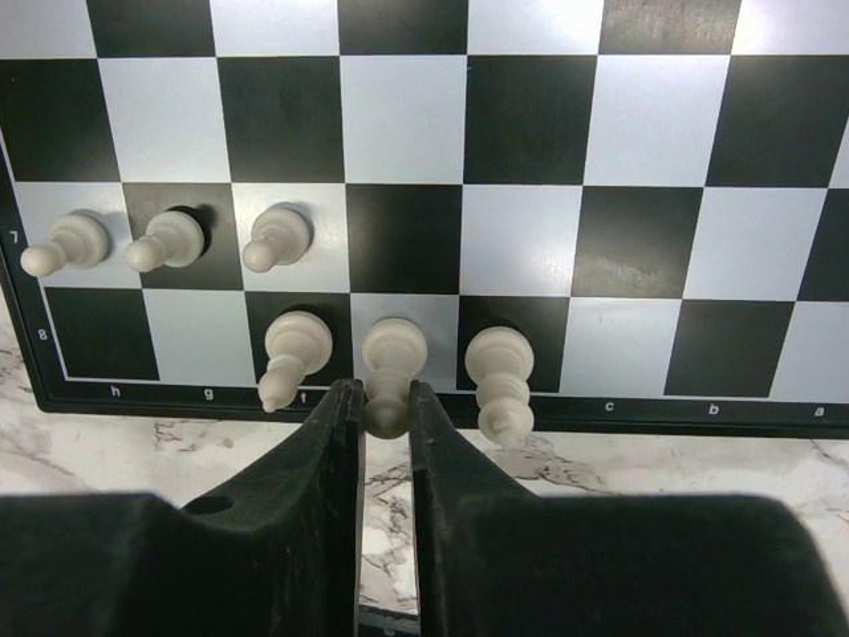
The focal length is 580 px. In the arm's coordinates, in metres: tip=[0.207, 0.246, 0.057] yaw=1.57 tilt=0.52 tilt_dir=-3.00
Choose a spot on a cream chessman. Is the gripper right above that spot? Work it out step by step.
Cream chessman: pixel (394, 348)
Going straight down, the gripper lands at: (395, 364)
Error right in the image ≈ 0.000 m
Error up in the image ≈ 0.005 m
Image right, in the arm's axes = (cos(yaw), sin(yaw)) = (cos(1.57), sin(1.57)) = (0.001, 1.000)
Image up, in the arm's axes = (-sin(yaw), cos(yaw)) = (-1.000, 0.001)
Move = error right × image right + error up × image up = 0.000 × (0.001, 1.000) + 0.005 × (-1.000, 0.001) = (-0.005, 0.000) m
New position = tip + move = (0.207, 0.246) + (-0.005, 0.000) = (0.202, 0.246) m
Distance to move = √((-0.005)² + 0.000²) = 0.005 m
Lined up (within 0.02 m)? 0.005 < 0.02, so yes
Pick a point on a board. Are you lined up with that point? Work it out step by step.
Board: pixel (638, 240)
Going straight down, the gripper lands at: (395, 364)
Error right in the image ≈ 0.066 m
Error up in the image ≈ 0.035 m
Image right, in the arm's axes = (cos(yaw), sin(yaw)) = (cos(1.57), sin(1.57)) = (0.001, 1.000)
Image up, in the arm's axes = (-sin(yaw), cos(yaw)) = (-1.000, 0.001)
Move = error right × image right + error up × image up = 0.066 × (0.001, 1.000) + 0.035 × (-1.000, 0.001) = (-0.035, 0.066) m
New position = tip + move = (0.207, 0.246) + (-0.035, 0.066) = (0.172, 0.312) m
Distance to move = √((-0.035)² + 0.066²) = 0.075 m
Lined up (within 0.02 m)? 0.075 ≥ 0.02, so no
